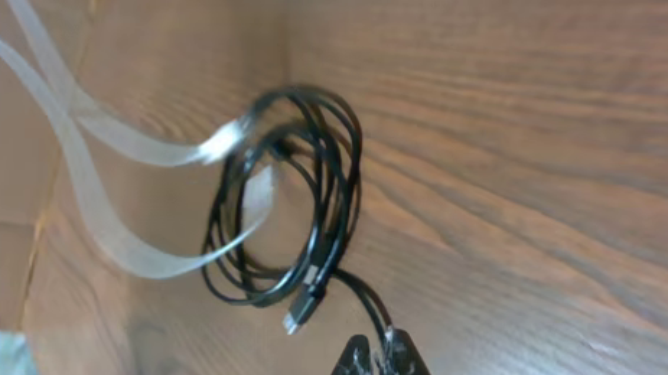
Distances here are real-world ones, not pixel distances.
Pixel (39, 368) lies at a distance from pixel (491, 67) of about 86.9 centimetres.
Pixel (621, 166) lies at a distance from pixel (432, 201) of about 9.4 centimetres.
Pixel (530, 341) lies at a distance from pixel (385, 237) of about 10.0 centimetres.
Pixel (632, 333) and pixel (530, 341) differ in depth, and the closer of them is pixel (632, 333).
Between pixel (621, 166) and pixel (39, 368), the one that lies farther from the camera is pixel (39, 368).
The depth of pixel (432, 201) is 25.0 centimetres.
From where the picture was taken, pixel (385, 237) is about 27.1 centimetres away.
